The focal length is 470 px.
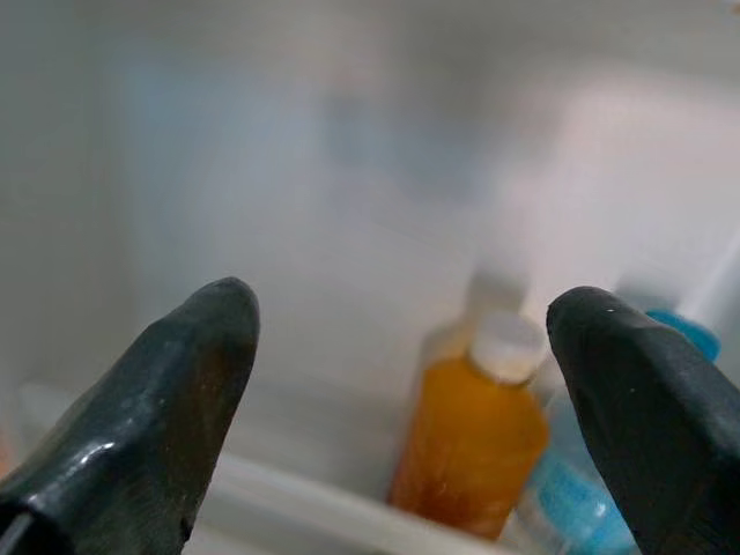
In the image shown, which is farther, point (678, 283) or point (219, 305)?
point (678, 283)

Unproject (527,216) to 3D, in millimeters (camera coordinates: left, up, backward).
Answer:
(-75, 27, -223)

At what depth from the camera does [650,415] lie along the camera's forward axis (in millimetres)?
66

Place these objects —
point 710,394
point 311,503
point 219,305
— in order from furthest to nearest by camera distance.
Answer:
point 311,503, point 219,305, point 710,394

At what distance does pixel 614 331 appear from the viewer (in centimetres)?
7.6

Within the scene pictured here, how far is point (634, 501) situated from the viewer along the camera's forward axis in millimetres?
71

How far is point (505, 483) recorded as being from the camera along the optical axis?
0.206 metres

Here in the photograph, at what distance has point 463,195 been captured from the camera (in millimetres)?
226

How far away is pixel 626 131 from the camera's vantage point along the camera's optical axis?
19.9 cm

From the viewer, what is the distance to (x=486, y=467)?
0.203 m

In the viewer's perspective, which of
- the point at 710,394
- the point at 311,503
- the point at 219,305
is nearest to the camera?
the point at 710,394

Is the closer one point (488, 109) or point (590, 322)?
point (590, 322)

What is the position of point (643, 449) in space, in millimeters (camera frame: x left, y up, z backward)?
(-40, -26, -67)

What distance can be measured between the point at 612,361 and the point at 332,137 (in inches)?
7.08

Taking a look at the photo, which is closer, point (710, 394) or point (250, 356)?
point (710, 394)

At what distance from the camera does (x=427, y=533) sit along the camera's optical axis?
0.684 feet

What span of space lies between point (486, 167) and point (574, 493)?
0.150 m

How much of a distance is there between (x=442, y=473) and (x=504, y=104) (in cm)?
16.7

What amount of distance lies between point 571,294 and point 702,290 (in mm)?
161

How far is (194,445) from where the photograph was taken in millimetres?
69

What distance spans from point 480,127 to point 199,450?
0.609 ft

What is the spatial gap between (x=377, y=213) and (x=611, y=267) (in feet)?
0.379

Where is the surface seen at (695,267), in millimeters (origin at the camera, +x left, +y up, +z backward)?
(-149, 2, -212)
